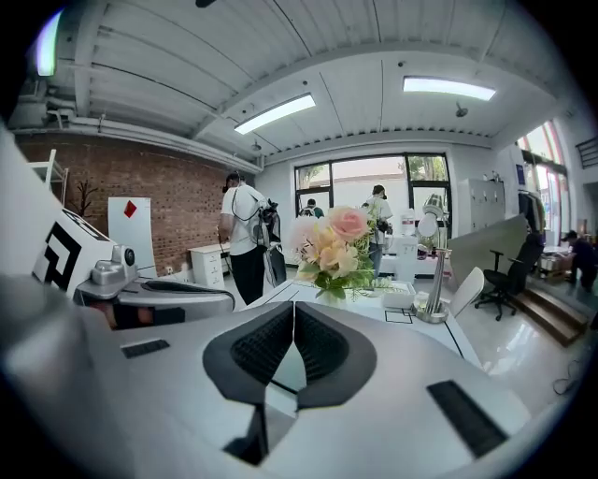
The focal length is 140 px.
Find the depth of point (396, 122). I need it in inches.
That's 69.5 in.

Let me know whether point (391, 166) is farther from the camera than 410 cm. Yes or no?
No.

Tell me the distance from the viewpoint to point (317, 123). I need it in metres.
About 2.118 m from the camera.

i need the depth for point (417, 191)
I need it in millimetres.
Its depth is about 2315 mm.

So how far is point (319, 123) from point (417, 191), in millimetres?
Somewhere around 2351 mm.

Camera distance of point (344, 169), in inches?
About 115.8 in.

